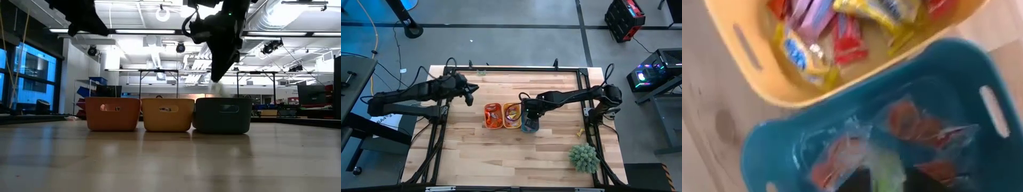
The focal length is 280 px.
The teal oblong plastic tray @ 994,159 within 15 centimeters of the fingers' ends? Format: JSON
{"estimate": true}
